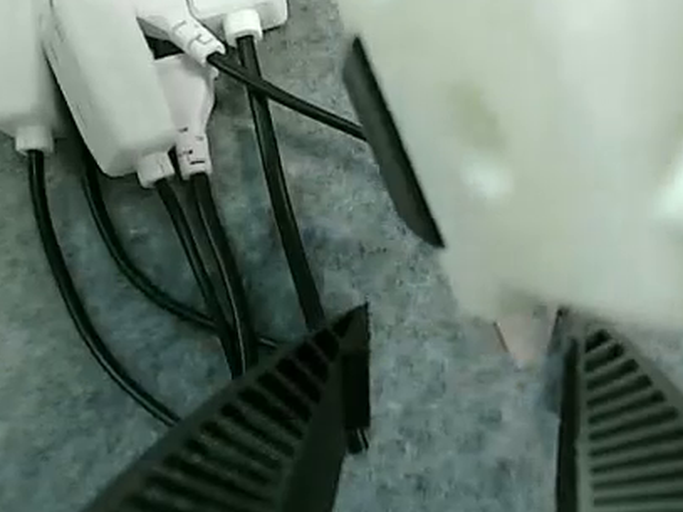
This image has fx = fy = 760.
> What's the straight distance from the two-prong plug located at (106, 67) over to the surface at (586, 470)? Roughly is fine.
7 in
> If I'm looking through this camera, how far away is the two-prong plug located at (106, 67)? Roughly is fine.
8 in
> Depth of the surface at (215, 22) from the viewer? Roughly is fine.
9 in
